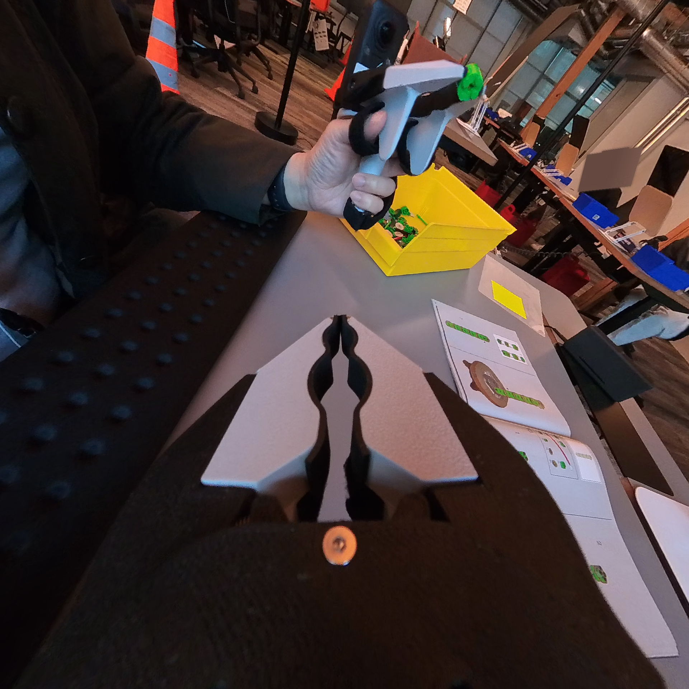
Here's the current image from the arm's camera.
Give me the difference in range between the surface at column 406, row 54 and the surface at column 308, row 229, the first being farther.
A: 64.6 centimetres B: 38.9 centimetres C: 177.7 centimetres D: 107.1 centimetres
C
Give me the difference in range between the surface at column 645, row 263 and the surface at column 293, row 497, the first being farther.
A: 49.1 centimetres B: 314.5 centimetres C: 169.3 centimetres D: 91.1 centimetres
C
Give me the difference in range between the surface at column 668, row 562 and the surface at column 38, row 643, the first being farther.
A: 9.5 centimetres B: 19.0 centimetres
B
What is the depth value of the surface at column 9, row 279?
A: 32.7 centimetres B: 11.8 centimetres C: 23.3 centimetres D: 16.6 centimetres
C
